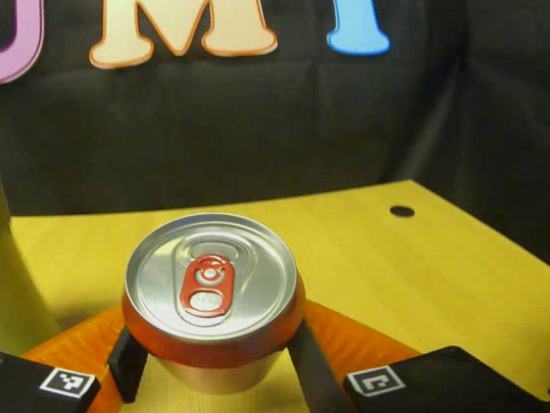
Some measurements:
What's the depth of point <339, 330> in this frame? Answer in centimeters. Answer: around 11.6 cm
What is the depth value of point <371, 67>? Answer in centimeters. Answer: around 60.0 cm
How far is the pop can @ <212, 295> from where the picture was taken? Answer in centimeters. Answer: around 9.8 cm
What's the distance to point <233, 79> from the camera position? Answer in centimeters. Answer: around 52.8 cm
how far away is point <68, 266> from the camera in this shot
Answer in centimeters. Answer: around 41.0 cm
